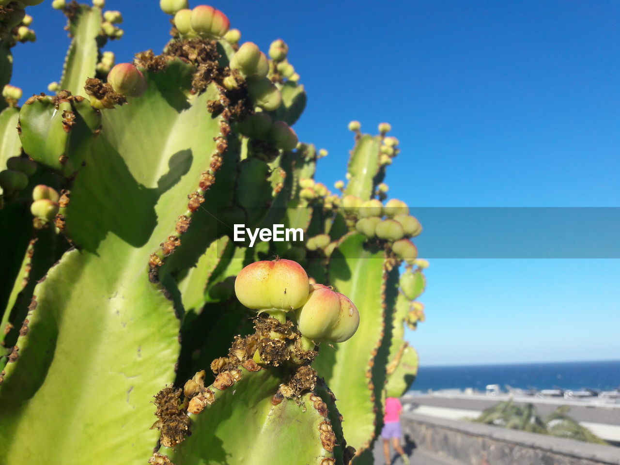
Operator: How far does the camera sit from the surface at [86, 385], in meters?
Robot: 0.222 meters.
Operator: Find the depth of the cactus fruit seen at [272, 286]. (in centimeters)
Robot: 18.2 centimeters.
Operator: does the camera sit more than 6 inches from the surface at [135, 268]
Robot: Yep.
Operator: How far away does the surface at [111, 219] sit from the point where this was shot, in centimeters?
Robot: 23.5 centimeters.
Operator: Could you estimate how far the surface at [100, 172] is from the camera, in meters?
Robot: 0.234 meters.
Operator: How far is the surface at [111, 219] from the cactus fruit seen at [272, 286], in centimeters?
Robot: 8.3 centimeters.
